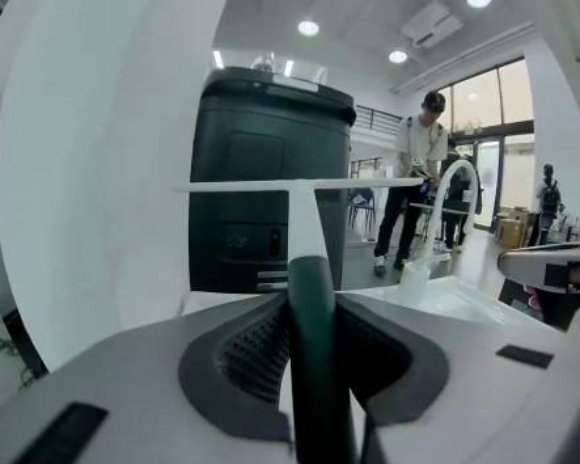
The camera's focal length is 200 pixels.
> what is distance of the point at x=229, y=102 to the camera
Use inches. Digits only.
18
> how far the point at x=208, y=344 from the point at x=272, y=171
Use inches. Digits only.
20
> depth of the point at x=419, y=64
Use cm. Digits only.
371
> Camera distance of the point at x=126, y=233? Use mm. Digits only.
178
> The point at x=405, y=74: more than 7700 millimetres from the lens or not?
no
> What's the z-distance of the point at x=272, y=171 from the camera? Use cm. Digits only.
54
